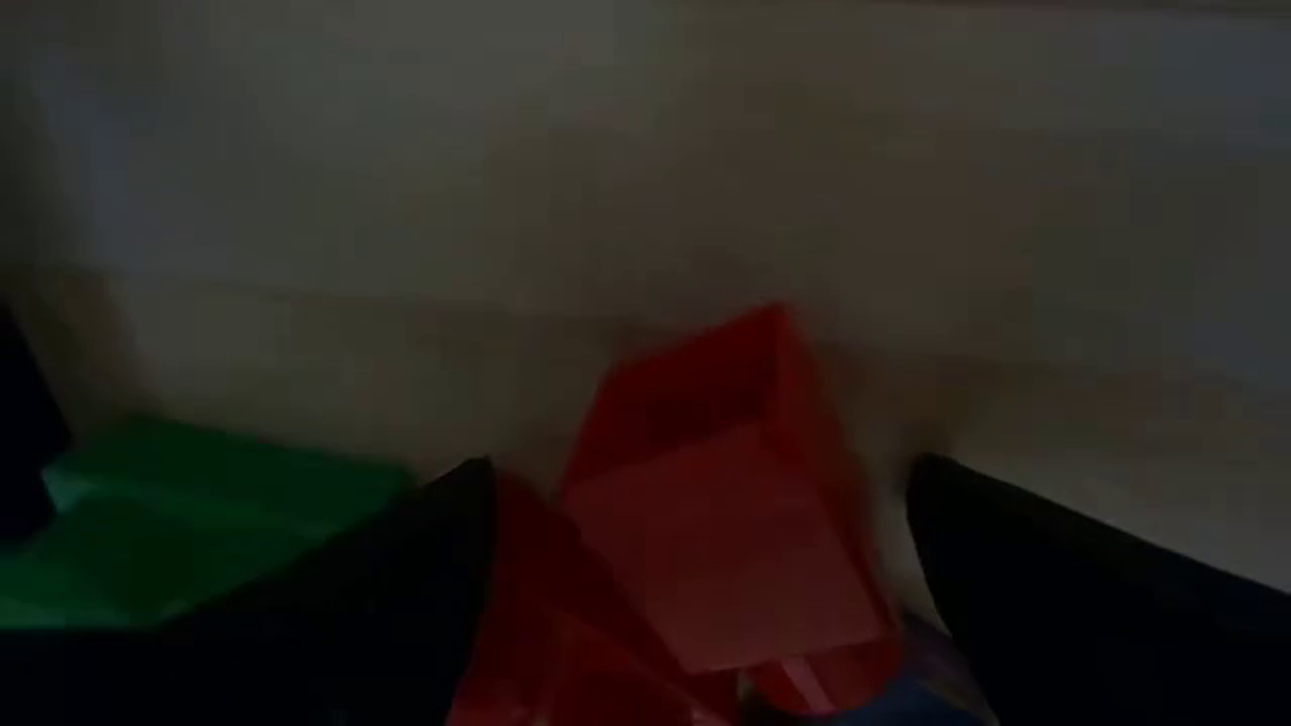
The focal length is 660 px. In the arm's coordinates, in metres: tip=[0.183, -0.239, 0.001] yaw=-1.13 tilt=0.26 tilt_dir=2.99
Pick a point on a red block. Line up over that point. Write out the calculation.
Red block: at (715, 485)
Spot straight below the gripper: (710, 482)
Gap right in the image ~ 0.002 m
Gap up in the image ~ 0.020 m
Image right, in the arm's axes = (cos(yaw), sin(yaw)) = (cos(-1.13), sin(-1.13)) = (0.427, -0.904)
Image up, in the arm's axes = (-sin(yaw), cos(yaw)) = (0.904, 0.427)
Move = gap right * image right + gap up * image up = 0.002 * (0.427, -0.904) + 0.020 * (0.904, 0.427) = (0.019, 0.007) m
Target = tip + move = (0.183, -0.239) + (0.019, 0.007) = (0.202, -0.232) m
Length of the move = sqrt(0.019**2 + 0.007**2) = 0.02025 m
Lined up already (within 0.02 m)? 0.02025 >= 0.02, so no
